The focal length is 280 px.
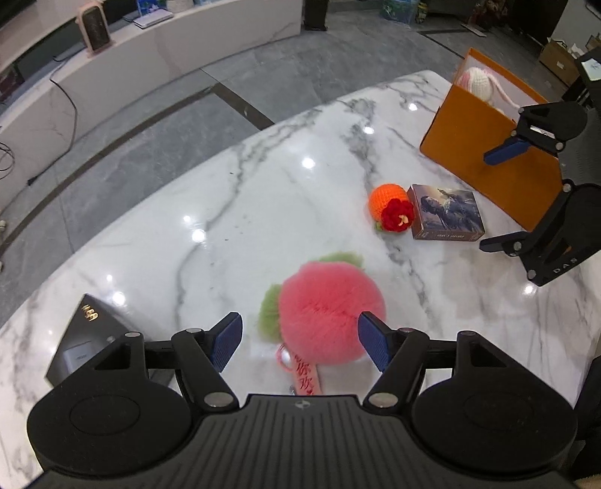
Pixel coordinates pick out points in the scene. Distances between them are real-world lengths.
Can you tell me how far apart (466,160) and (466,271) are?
140 millimetres

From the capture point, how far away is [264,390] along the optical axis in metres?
0.229

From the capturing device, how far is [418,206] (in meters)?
0.278

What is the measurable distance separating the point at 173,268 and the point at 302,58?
163.7 cm

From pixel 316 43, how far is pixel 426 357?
201.2 cm

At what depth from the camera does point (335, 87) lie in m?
1.218

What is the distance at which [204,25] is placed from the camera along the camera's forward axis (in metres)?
1.088

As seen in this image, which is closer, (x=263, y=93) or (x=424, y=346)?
(x=424, y=346)

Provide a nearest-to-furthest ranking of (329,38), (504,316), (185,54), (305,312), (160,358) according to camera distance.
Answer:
(160,358) → (305,312) → (504,316) → (185,54) → (329,38)

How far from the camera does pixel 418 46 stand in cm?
153.1

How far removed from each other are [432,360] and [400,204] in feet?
0.636

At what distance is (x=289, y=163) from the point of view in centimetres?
31.5

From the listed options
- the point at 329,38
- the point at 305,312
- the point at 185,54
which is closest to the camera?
the point at 305,312

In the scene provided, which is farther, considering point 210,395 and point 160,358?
point 160,358

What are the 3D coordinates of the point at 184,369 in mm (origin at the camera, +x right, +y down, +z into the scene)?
(-36, 34, 74)

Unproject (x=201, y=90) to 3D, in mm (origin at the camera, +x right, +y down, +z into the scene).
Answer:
(-534, -867, 1206)

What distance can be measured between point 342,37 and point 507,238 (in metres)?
2.043

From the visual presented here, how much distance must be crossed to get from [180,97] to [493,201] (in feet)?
4.859

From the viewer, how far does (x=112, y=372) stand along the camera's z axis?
0.063m

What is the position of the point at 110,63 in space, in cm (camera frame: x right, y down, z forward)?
(-97.4, -97.9, 89.6)

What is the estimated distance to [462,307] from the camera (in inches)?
10.43

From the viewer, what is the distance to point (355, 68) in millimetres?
1318

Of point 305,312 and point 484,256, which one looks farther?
point 484,256
